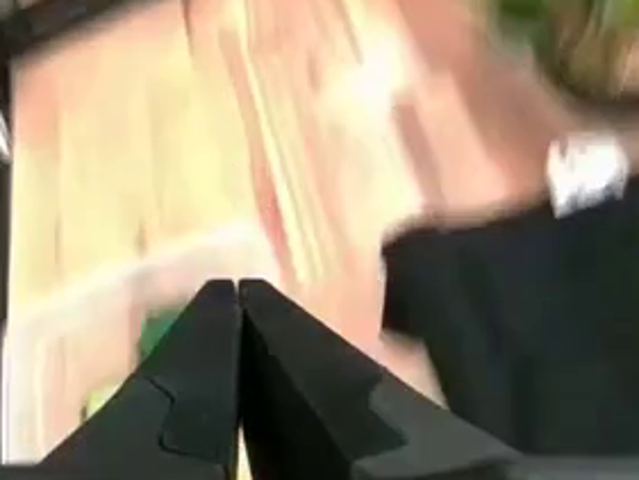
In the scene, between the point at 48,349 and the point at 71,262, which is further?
the point at 71,262

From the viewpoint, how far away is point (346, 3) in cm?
57.0

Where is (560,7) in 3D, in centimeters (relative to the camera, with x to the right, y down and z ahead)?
(11.8, -11.7, 39.1)

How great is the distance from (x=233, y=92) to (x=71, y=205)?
6.18 inches

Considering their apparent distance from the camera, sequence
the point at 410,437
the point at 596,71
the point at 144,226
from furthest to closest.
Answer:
the point at 144,226 > the point at 596,71 > the point at 410,437

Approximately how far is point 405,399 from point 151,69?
0.580m

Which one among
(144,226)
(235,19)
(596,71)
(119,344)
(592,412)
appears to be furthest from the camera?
(235,19)

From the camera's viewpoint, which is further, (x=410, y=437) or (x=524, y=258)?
(x=524, y=258)

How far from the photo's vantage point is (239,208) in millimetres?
513

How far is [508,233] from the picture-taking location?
42.8cm

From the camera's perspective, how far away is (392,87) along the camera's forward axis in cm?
51.9

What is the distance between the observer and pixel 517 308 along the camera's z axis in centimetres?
40.7

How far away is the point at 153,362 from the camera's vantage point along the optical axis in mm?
77

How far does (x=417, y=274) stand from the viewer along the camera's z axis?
0.421 m

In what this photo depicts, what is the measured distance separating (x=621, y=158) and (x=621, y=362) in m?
0.124

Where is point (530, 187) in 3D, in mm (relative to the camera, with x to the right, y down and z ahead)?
(118, -31, 456)

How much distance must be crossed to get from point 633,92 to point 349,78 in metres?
0.188

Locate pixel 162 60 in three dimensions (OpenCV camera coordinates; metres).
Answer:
(-0.133, -0.153, 0.609)

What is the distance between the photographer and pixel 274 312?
3.67 inches

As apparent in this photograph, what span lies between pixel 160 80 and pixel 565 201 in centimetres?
32.6

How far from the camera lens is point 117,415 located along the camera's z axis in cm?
6.5

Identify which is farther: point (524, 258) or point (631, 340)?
point (524, 258)

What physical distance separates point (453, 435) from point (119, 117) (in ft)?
1.865
